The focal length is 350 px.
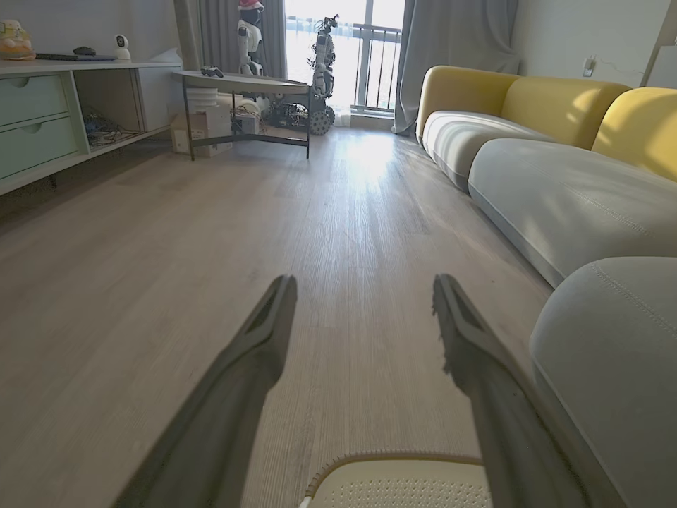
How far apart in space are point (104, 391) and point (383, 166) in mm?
1963

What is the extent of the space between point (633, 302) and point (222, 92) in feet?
7.457

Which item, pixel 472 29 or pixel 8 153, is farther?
pixel 472 29

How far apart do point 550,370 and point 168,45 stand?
10.377 ft

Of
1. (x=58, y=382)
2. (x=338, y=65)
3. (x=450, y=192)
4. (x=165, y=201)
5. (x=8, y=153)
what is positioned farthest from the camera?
(x=338, y=65)

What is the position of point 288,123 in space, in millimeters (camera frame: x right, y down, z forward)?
(-479, -1241, 3317)

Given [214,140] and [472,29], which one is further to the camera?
[472,29]

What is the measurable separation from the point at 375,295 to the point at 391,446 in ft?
1.501

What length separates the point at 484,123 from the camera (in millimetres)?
1954

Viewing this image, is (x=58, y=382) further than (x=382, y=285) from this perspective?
No

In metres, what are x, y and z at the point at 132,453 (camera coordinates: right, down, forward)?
(-0.334, 0.324, 0.592)

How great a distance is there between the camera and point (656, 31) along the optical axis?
156.2 centimetres

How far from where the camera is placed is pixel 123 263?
1.101 m

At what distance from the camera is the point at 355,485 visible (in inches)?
17.14

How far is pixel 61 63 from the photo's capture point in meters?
1.380

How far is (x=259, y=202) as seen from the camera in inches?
63.14

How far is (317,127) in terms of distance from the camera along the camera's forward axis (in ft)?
10.539

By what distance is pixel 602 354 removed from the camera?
47.6 cm

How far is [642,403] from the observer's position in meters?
0.404

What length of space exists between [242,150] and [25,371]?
194.7cm

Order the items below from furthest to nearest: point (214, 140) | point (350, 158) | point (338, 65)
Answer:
point (338, 65), point (350, 158), point (214, 140)

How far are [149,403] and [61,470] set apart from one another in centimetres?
15.1

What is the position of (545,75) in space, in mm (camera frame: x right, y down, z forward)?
(1698, -1478, 2619)
